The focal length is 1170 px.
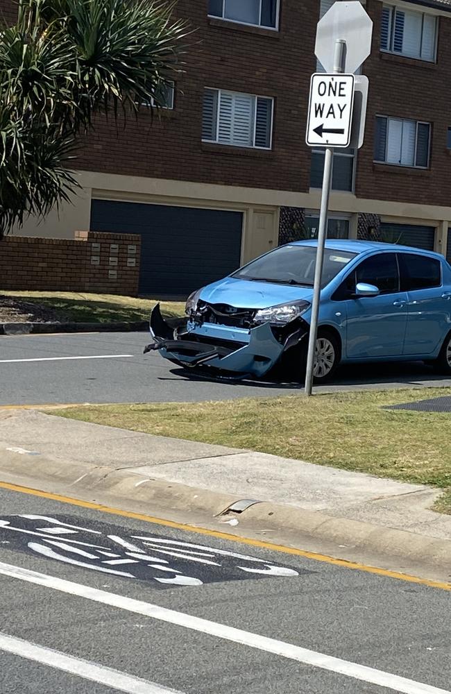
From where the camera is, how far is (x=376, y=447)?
368 inches

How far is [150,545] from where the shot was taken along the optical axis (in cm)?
681

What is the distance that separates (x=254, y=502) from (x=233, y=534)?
1.28ft

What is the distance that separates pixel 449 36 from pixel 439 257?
19.3 meters

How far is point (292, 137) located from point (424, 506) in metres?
23.5

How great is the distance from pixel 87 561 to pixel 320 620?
1.47 metres

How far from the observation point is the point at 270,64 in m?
29.4

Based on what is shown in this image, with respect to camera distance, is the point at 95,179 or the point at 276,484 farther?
the point at 95,179

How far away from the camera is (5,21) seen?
24.1 meters

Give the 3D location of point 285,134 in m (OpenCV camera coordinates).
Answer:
(1.54, -5.44, 29.98)

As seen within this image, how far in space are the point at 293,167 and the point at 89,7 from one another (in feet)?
37.9

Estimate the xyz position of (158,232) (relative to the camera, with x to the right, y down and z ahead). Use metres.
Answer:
(-1.61, -2.76, 28.16)

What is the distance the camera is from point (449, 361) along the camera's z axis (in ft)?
51.7

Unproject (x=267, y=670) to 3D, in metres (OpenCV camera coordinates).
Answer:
(0.17, 1.32, 4.77)

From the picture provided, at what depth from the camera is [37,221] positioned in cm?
2581

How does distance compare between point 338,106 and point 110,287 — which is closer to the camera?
point 338,106

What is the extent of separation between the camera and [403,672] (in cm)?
484

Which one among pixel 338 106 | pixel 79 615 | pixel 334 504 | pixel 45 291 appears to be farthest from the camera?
pixel 45 291

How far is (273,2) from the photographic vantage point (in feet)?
96.5

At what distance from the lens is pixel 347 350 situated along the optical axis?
14219 millimetres

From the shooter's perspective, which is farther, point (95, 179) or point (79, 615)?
point (95, 179)

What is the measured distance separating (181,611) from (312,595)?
779mm

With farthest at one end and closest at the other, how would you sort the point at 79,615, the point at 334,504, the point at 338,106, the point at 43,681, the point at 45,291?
the point at 45,291
the point at 338,106
the point at 334,504
the point at 79,615
the point at 43,681
